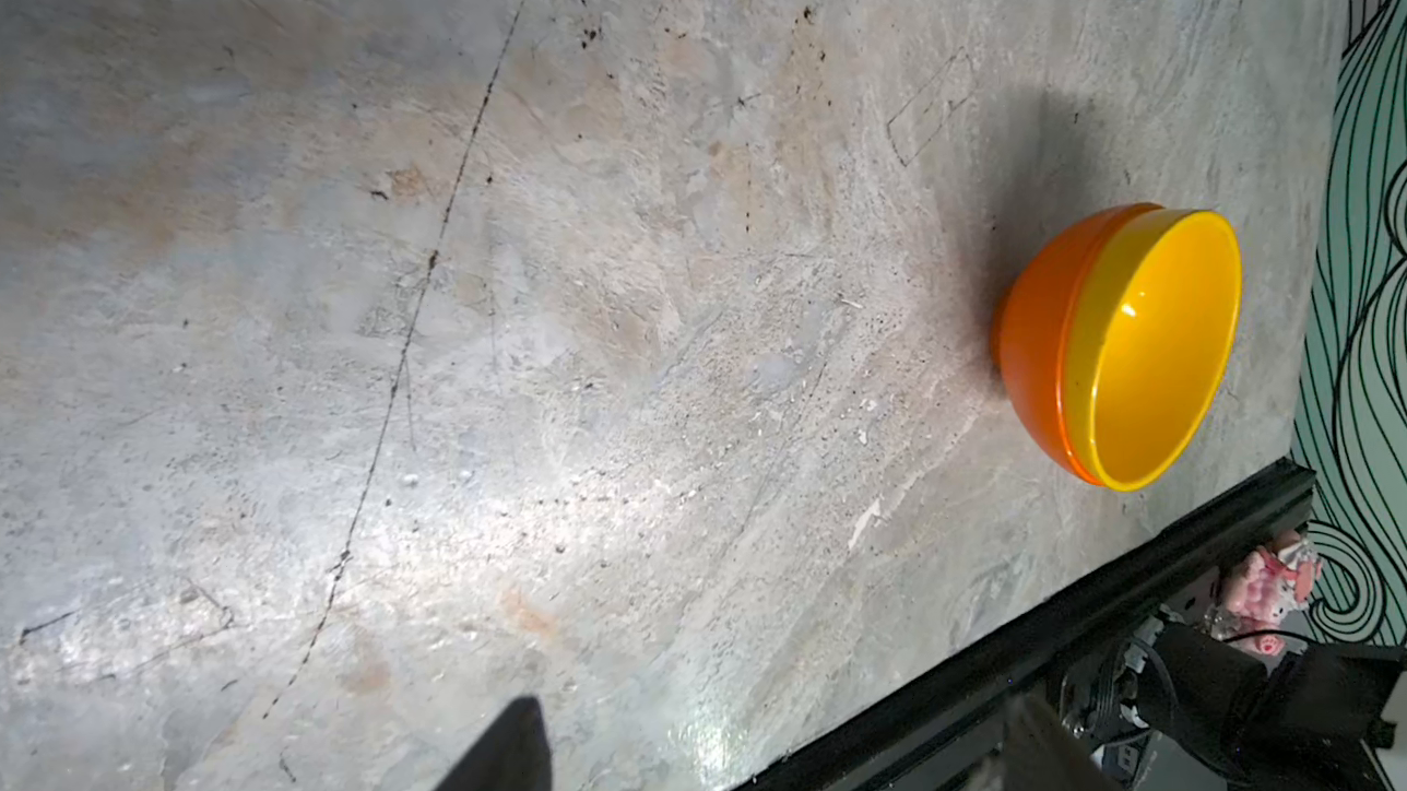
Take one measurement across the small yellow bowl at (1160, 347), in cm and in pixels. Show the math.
Actual size: about 10.8 cm
Opposite edges: (1111, 488), (1180, 211)
Size in the image = sqrt((1180 - 1111)^2 + (488 - 211)^2) = 285 px
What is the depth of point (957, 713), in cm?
36.5
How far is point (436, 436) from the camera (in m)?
0.20
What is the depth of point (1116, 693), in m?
0.44
